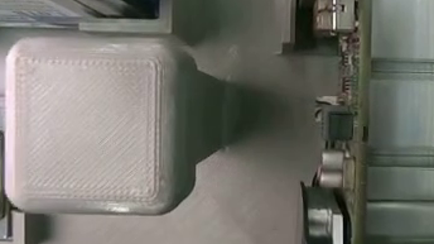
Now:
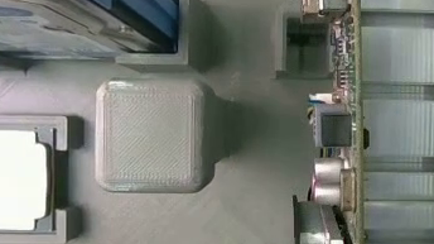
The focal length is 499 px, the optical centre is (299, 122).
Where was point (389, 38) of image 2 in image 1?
[411, 6]
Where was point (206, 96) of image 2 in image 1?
[179, 66]
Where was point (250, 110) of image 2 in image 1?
[248, 92]
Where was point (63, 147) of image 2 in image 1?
hidden
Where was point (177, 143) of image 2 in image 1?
[132, 133]
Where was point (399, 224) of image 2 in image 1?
[425, 228]
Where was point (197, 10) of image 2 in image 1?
out of view
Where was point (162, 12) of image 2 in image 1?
out of view
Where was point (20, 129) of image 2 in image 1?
out of view
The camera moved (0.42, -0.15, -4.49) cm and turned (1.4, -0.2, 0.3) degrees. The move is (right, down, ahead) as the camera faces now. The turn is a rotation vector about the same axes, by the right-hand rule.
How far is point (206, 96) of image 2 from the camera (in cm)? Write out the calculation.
Match in image 1: (179, 66)
Lens distortion: small
Corrected for the turn = (179, 66) rotated by (-1.4, 0.2, -0.3) degrees = (181, 79)
Shift in x = 181 − 206 = -25 px
Pixels from centre = 181 − 299 = -118 px
Depth = (focal length × move right − pixels from centre × move ahead) / shift = (499 × 0.42 − (-118) × (-4.49)) / (-25) = (209.58 − 529.82) / (-25) = -320.24 / (-25) = 12.8 cm
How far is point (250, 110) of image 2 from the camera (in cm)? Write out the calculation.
Match in image 1: (248, 92)
Lens distortion: small
Corrected for the turn = (248, 92) rotated by (-1.4, 0.2, -0.3) degrees = (250, 104)
Shift in y = 104 − 110 = -6 px, too small to triangulate
Estimated depth ≈ 26.4 cm
